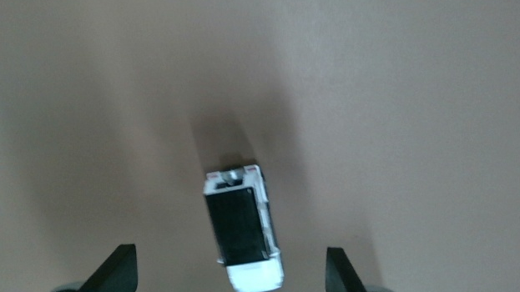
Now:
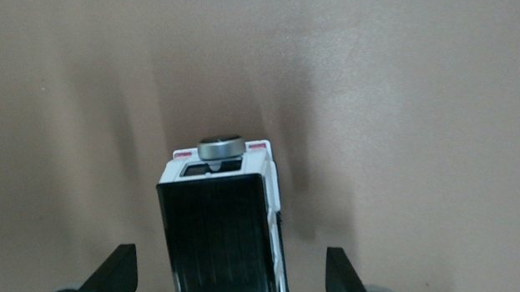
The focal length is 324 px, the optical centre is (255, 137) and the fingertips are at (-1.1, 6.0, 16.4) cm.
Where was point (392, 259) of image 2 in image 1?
[335, 219]
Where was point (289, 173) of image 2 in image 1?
[270, 166]
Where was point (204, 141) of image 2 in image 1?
[223, 167]
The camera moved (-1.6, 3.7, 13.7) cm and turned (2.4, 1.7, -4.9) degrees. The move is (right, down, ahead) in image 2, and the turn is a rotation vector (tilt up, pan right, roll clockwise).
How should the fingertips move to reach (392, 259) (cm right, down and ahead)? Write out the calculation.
In image 1: (335, 219)
Lens distortion: small
With the camera's turn undone = (335, 219) rotated by (-2.4, -1.7, 4.9) degrees = (318, 239)
Parallax in x = 318 − 392 = -74 px
Pixels from centre = 318 − 255 = 63 px
Depth = (focal length × move right − pixels from centre × move ahead) / parallax = (324 × (-1.6) − 63 × 13.7) / (-74) = (-518.4 − 863.1) / (-74) = -1381.5 / (-74) = 18.7 cm
Right of the camera = (x − centre x) × depth / focal length = (392 − 255) × 18.7 / 324 = 7.9 cm
Down from the camera = (y − centre y) × depth / focal length = (259 − 137) × 18.7 / 324 = 7.0 cm
From the fingertips = (right, down, depth) − fingertips = (7.9, 7.0, 18.7) − (-1.1, 6.0, 16.4) = (9.0, 1.0, 2.3) cm
If I closed now, would that point be between the fingertips? no
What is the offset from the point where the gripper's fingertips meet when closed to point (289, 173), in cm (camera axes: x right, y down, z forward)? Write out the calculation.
In image 1: (270, 166)
Lens distortion: small
With the camera's turn undone = (270, 166) rotated by (-2.4, -1.7, 4.9) degrees = (257, 180)
Parallax in x = 257 − 289 = -32 px
Pixels from centre = 257 − 255 = 2 px
Depth = (focal length × move right − pixels from centre × move ahead) / parallax = (324 × (-1.6) − 2 × 13.7) / (-32) = (-518.4 − 27.4) / (-32) = -545.8 / (-32) = 17.1 cm
Right of the camera = (x − centre x) × depth / focal length = (289 − 255) × 17.1 / 324 = 1.8 cm
Down from the camera = (y − centre y) × depth / focal length = (173 − 137) × 17.1 / 324 = 1.9 cm
From the fingertips = (right, down, depth) − fingertips = (1.8, 1.9, 17.1) − (-1.1, 6.0, 16.4) = (2.9, -4.1, 0.7) cm
If I closed now, would that point be between the fingertips? no
